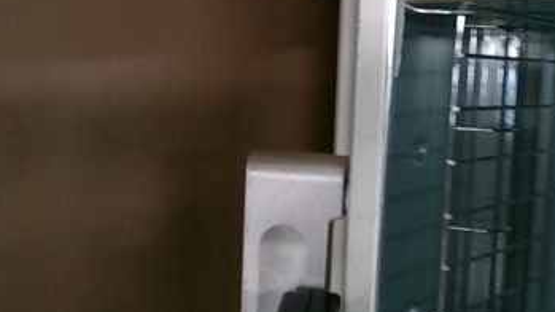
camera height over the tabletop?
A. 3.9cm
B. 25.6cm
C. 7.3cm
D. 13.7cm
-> B
